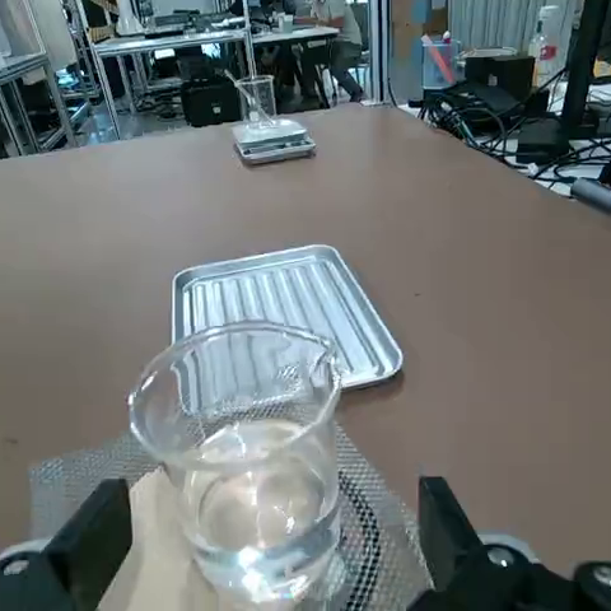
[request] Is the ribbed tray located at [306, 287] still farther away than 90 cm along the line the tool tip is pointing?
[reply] No.
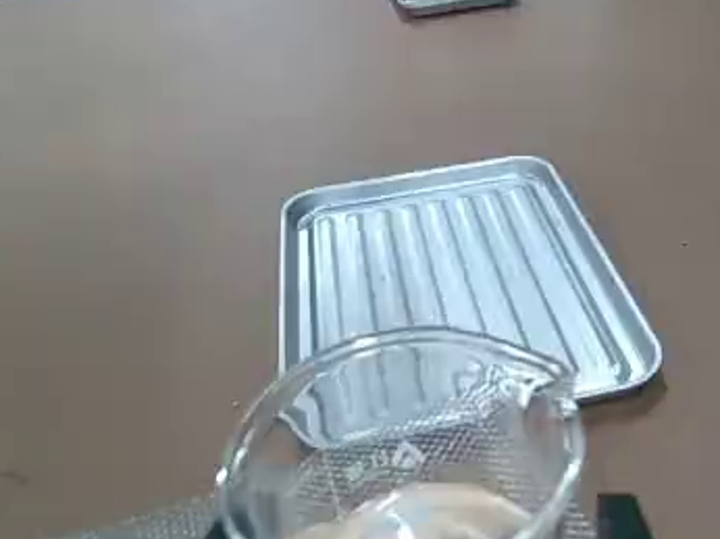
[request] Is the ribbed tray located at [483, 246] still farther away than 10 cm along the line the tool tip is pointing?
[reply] Yes.
